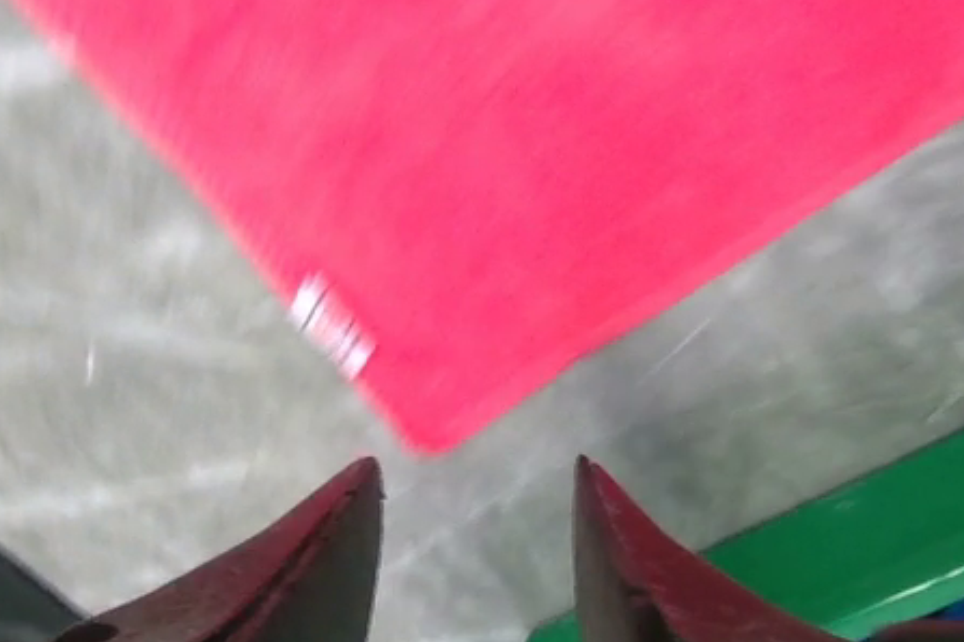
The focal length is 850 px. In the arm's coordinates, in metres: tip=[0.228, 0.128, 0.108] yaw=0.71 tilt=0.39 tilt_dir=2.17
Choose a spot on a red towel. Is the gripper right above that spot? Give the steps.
Red towel: pixel (490, 104)
Where the gripper would land: (473, 278)
Offset right in the picture ≈ 0.005 m
Offset up in the picture ≈ 0.047 m
Picture right, in the arm's axes = (cos(yaw), sin(yaw)) = (cos(0.71), sin(0.71)) = (0.758, 0.652)
Picture up, in the arm's axes = (-sin(yaw), cos(yaw)) = (-0.652, 0.758)
Move = offset right · picture right + offset up · picture up = 0.005 · (0.758, 0.652) + 0.047 · (-0.652, 0.758) = (-0.027, 0.039) m
New position = tip + move = (0.228, 0.128) + (-0.027, 0.039) = (0.201, 0.167) m
Distance to move = √((-0.027)² + 0.039²) = 0.047 m
Lined up (within 0.02 m)? 0.047 ≥ 0.02, so no
